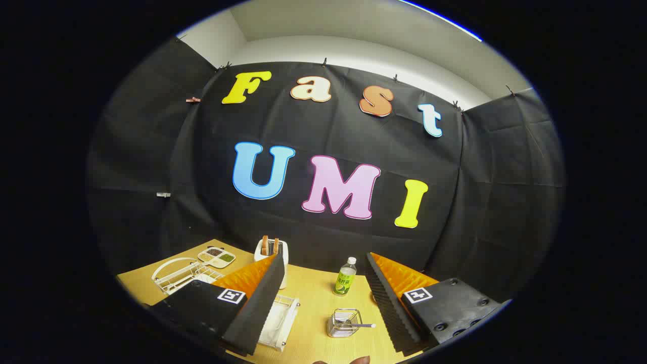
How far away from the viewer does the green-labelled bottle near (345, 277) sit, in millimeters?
497 millimeters
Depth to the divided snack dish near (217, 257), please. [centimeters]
55.0 centimeters
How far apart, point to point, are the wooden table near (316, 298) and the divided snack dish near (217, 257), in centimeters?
46.3 centimeters
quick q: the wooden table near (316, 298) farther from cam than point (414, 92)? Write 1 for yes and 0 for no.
0
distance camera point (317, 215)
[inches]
30.7 inches
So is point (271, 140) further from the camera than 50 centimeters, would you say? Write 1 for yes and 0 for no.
1
